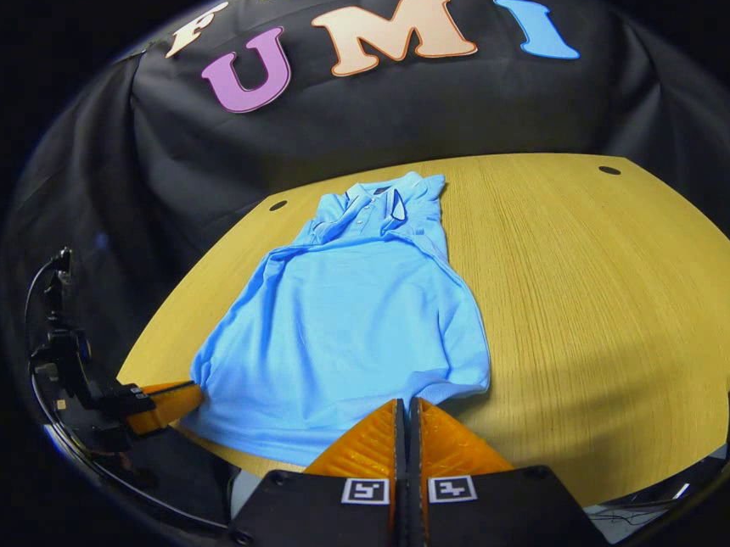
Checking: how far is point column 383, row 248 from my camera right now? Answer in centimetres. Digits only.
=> 36.9
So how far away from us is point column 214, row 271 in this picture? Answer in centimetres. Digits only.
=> 51.8
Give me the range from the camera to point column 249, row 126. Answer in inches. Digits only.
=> 24.0
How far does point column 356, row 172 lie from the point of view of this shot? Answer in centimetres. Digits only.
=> 70.0
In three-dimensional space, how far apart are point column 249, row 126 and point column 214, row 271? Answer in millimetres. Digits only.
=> 467
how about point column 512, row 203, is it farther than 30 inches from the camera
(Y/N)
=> N
